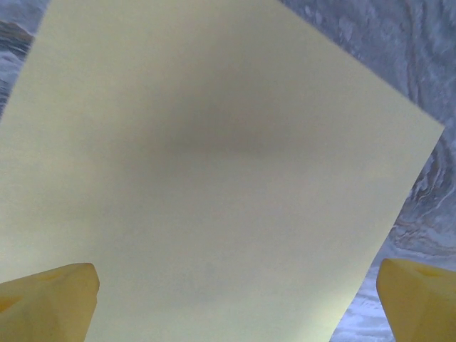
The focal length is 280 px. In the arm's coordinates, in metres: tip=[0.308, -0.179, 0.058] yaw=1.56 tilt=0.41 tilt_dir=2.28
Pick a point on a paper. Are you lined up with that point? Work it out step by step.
Paper: pixel (197, 147)
Going straight down, the gripper lands at: (208, 229)
Gap right in the image ≈ -0.004 m
Gap up in the image ≈ 0.040 m
Image right, in the arm's axes = (cos(yaw), sin(yaw)) = (cos(1.56), sin(1.56)) = (0.011, 1.000)
Image up, in the arm's axes = (-sin(yaw), cos(yaw)) = (-1.000, 0.011)
Move = gap right * image right + gap up * image up = -0.004 * (0.011, 1.000) + 0.040 * (-1.000, 0.011) = (-0.040, -0.004) m
Goal = tip + move = (0.308, -0.179) + (-0.040, -0.004) = (0.268, -0.183) m
Distance to move = sqrt((-0.040)^2 + (-0.004)^2) = 0.040 m
Lined up (within 0.02 m)? 0.040 >= 0.02, so no
